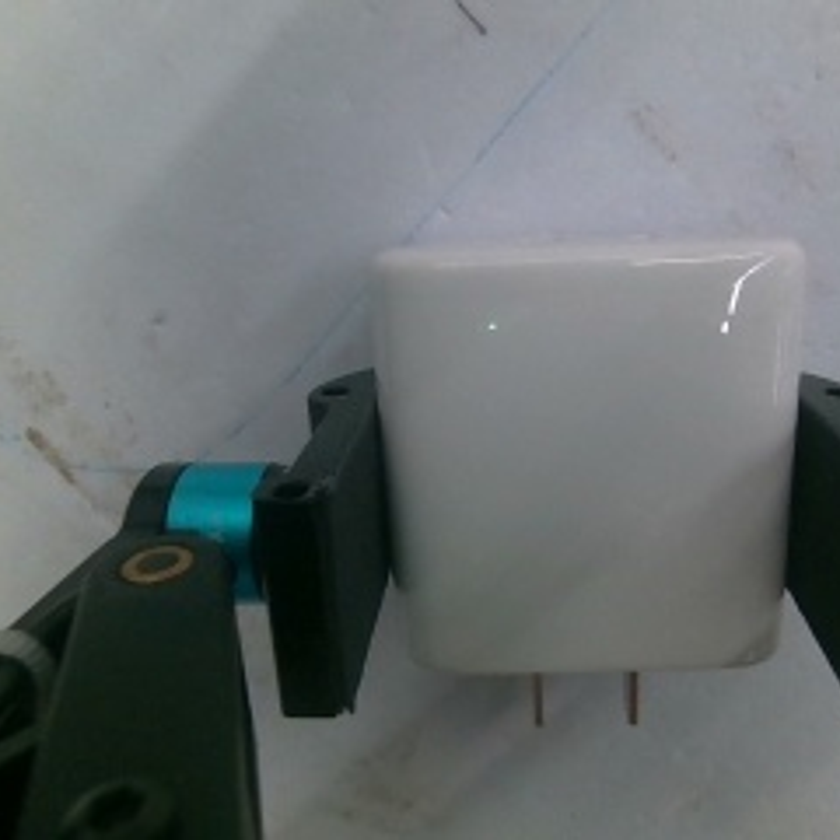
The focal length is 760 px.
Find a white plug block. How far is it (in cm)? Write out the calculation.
Position in the image: (589, 365)
Edge pixels: (588, 251), (598, 671)
Size in the image = √((598 - 588)² + (671 - 251)²) = 420 px
True size ≈ 4.5 cm
Distance from the camera = focal length · true size / size in the image = 760 · 4.5 / 420 = 8.1 cm
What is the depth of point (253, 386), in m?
0.108
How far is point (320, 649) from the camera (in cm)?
7.1
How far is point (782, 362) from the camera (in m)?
0.075
